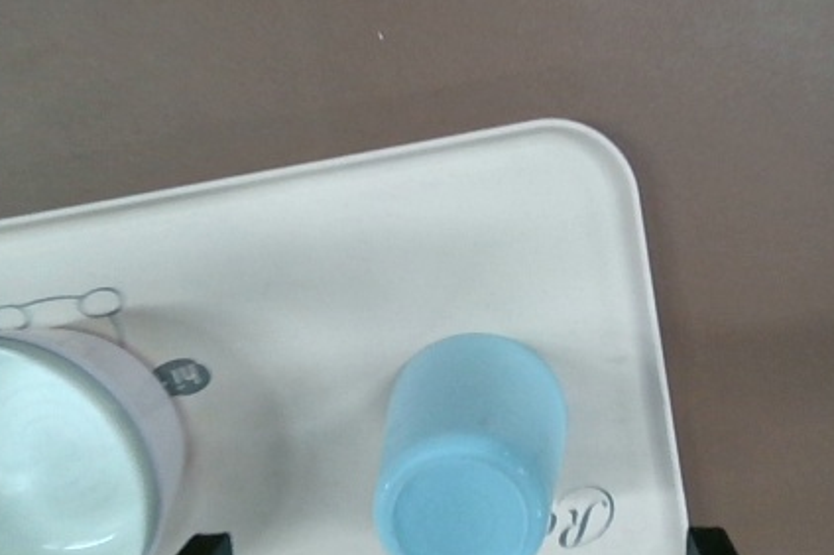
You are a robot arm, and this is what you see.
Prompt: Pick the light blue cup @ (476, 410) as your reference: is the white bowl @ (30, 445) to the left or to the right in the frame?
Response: left

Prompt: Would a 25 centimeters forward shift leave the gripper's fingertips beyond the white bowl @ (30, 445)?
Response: yes

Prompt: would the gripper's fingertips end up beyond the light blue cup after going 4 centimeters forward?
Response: no

